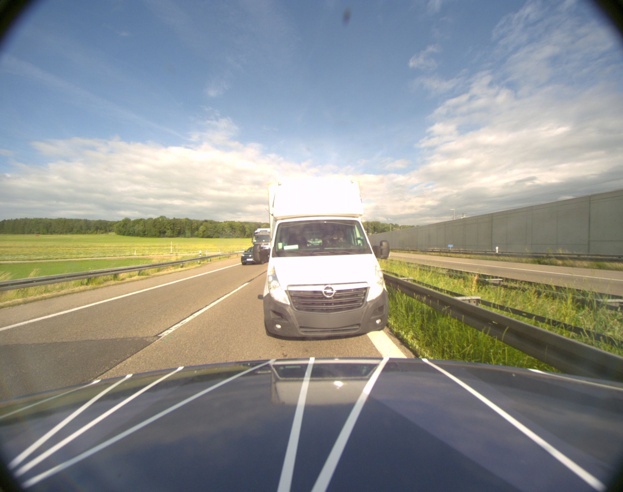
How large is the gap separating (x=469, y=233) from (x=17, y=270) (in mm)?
65547

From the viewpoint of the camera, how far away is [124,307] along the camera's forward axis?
6.56 m

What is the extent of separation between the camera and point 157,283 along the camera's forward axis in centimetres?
1130

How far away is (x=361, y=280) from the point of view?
3248 mm

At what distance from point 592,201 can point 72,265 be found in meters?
68.0

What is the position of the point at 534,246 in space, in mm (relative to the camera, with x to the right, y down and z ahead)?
(24333, -196, 24018)

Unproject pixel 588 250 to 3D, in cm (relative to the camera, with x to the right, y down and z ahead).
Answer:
(2443, 20, 1939)

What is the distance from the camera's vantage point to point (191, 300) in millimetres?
7202

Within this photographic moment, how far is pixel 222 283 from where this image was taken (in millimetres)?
10320

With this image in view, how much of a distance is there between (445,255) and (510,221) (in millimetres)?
8105

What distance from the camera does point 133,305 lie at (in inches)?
272

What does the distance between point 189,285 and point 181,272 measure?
6.49 metres

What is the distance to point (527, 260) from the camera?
18623mm

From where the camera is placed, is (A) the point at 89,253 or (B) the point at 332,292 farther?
(A) the point at 89,253

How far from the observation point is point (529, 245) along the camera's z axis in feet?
80.5

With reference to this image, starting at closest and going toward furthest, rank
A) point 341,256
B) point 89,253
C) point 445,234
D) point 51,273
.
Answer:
point 341,256 < point 51,273 < point 445,234 < point 89,253

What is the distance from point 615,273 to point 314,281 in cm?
1928

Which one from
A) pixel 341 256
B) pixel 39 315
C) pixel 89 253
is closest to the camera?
pixel 341 256

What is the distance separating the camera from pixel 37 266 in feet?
118

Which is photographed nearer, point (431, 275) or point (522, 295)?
point (522, 295)

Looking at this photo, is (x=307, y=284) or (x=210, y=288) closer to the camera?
(x=307, y=284)

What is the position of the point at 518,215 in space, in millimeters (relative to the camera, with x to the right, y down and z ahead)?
(24218, -3921, 25778)

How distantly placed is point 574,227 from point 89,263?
67993 mm
